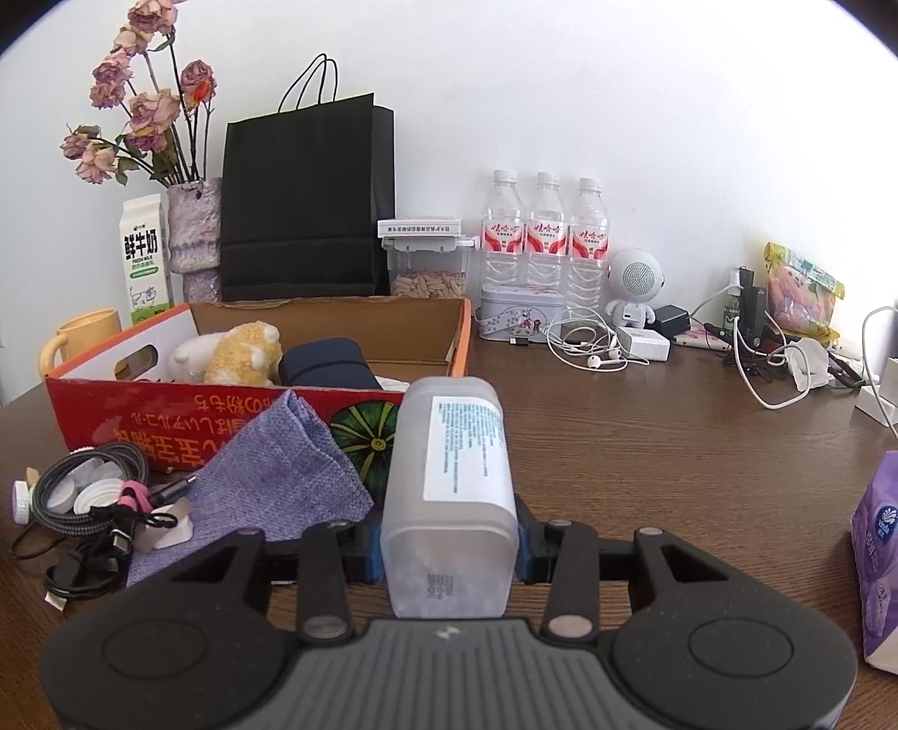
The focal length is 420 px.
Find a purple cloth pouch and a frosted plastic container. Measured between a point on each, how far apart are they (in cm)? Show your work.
Purple cloth pouch: at (282, 477), depth ≈ 19.6 cm
Frosted plastic container: at (450, 518), depth ≈ 9.6 cm
Difference in the image plane ≈ 8.5 cm
Depth difference = 19.6 − 9.6 = 10.0 cm
Straight-line distance = √(difference in the image plane² + depth difference²) = √(8.5² + 10.0²) = 13.1 cm
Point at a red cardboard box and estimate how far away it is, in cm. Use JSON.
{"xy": [117, 391], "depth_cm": 20.6}
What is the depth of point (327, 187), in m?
0.483
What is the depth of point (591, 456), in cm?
28.3
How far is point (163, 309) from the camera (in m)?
0.547
